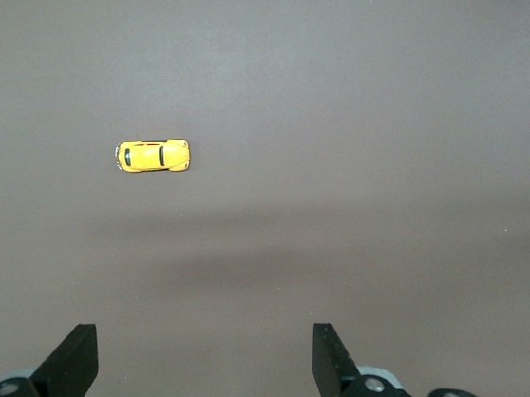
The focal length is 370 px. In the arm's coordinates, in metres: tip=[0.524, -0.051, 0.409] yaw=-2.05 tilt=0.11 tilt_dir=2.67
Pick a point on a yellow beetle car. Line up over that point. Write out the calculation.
Yellow beetle car: pixel (136, 156)
Where the gripper would land: (221, 180)
Offset right in the picture ≈ -0.123 m
Offset up in the picture ≈ 0.044 m
Picture right, in the arm's axes = (cos(yaw), sin(yaw)) = (cos(-2.05), sin(-2.05)) = (-0.461, -0.887)
Picture up, in the arm's axes = (-sin(yaw), cos(yaw)) = (0.887, -0.461)
Move = offset right × picture right + offset up × picture up = -0.123 × (-0.461, -0.887) + 0.044 × (0.887, -0.461) = (0.096, 0.089) m
New position = tip + move = (0.524, -0.051) + (0.096, 0.089) = (0.620, 0.038) m
Distance to move = √(0.096² + 0.089²) = 0.131 m
Already lined up (within 0.02 m)? 0.131 ≥ 0.02, so no
